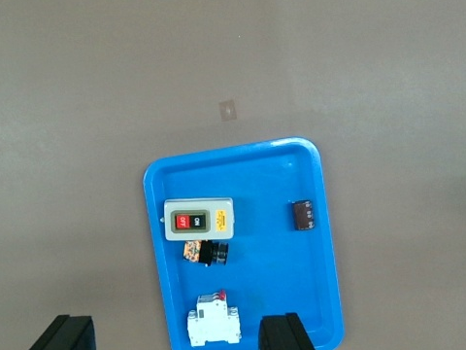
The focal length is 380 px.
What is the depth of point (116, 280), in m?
0.60
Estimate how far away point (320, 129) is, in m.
0.57
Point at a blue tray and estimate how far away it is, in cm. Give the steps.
Position in the image: (279, 270)
Endpoints: (159, 267), (331, 241)
Span in pixels = √((331 - 159)² + (267 - 241)²) = 174 px
Actual span ≈ 26.2 cm
Depth = focal length · actual span / span in pixels = 380 · 26.2 / 174 = 57.2 cm
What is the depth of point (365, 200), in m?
0.58
